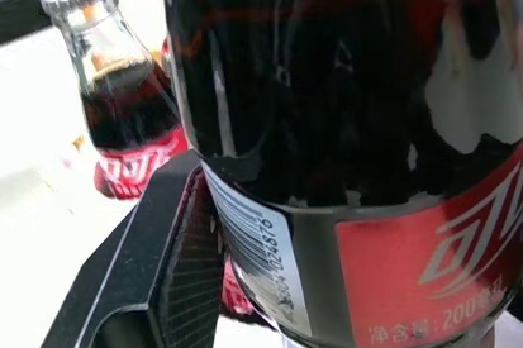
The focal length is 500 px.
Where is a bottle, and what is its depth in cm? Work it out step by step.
Position in the image: (126, 90)
Endpoints: (80, 92), (161, 68)
Size in pixels = sqrt((161 - 80)^2 + (92 - 68)^2) = 84 px
Real size ≈ 3.7 cm
Depth = focal length * real size / size in pixels = 500 * 3.7 / 84 = 22.0 cm
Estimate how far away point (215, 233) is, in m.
0.077
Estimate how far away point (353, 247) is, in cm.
6.1
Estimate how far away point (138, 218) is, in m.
0.071
